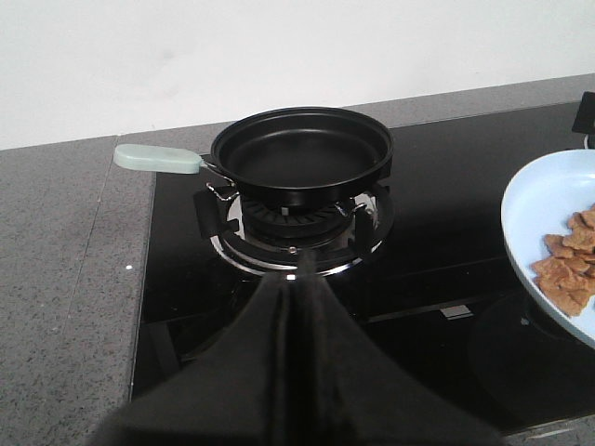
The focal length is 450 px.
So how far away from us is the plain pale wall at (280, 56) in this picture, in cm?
About 63.9 cm.

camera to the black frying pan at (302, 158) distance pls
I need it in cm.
About 44.7 cm.

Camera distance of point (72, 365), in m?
About 0.334 m.

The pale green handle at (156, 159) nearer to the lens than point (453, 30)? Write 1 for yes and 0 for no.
1

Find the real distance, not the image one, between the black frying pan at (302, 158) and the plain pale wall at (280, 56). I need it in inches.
About 9.9 in.

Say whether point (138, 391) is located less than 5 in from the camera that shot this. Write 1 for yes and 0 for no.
0

